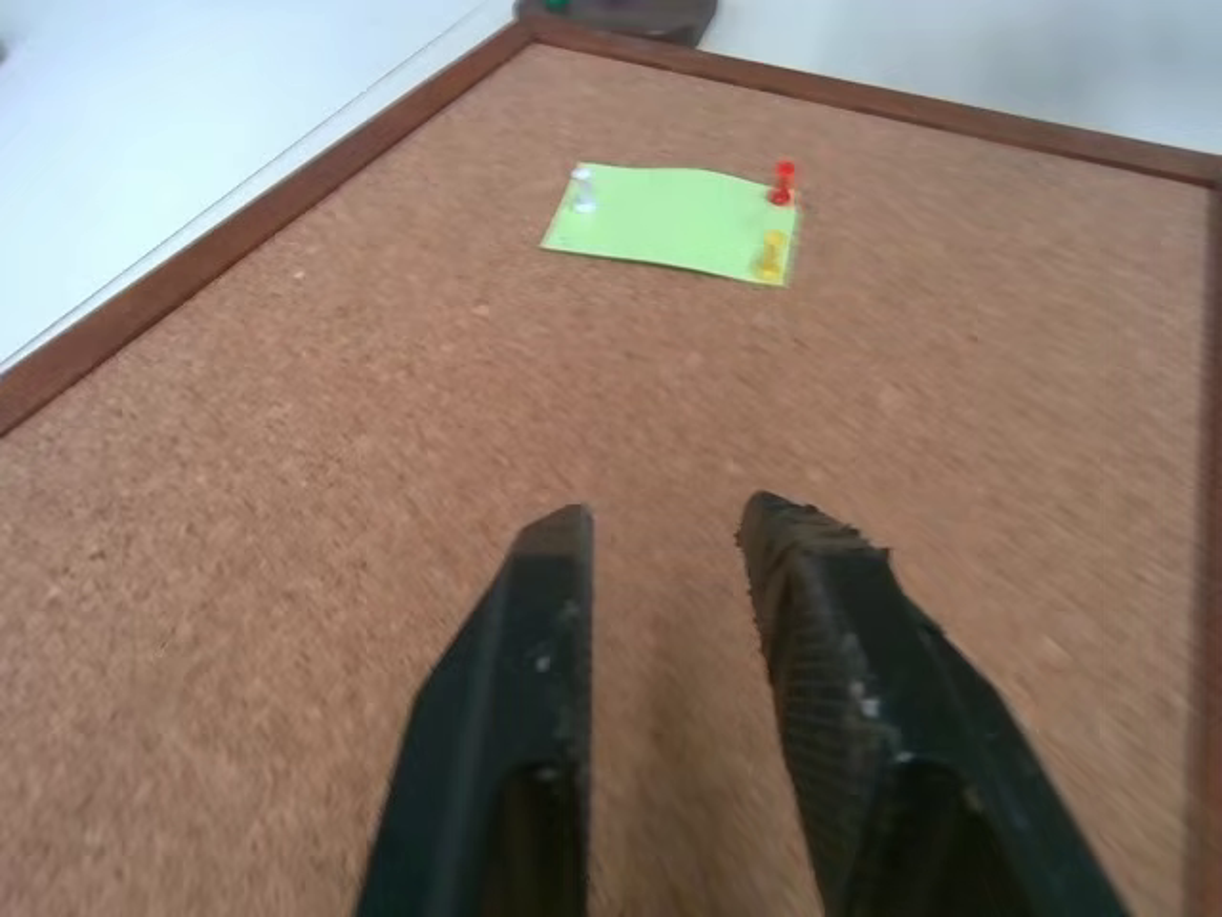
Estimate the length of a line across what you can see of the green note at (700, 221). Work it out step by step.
Physical span ≈ 7.7 cm
Opposite edges: (561, 199), (795, 237)
Span in pixels = √((795 − 561)² + (237 − 199)²) = 237 px
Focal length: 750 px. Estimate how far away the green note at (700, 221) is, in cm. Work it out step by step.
Depth = focal length × physical span / span in pixels = 750 × 7.7 / 237 = 24.4 cm
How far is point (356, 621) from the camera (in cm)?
15.0
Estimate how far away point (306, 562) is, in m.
0.159
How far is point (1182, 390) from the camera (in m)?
0.186
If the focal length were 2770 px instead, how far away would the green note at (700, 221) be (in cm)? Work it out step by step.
Depth = focal length × physical span / span in pixels = 2770 × 7.7 / 237 = 90.0 cm
